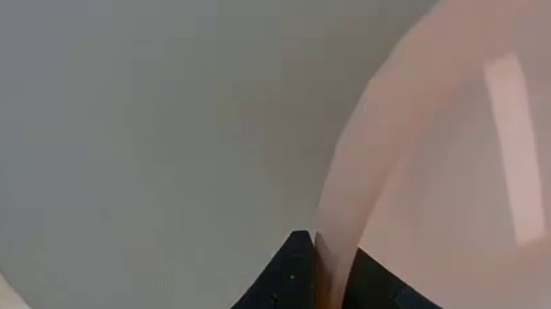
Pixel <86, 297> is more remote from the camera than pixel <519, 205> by 57 millimeters.
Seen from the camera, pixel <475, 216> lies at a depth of 130 millimeters.
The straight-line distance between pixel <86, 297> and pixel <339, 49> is 154 millimeters.
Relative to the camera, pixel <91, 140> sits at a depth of 174 millimeters.
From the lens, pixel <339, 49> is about 177 millimeters away.
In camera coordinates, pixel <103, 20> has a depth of 164 millimeters.
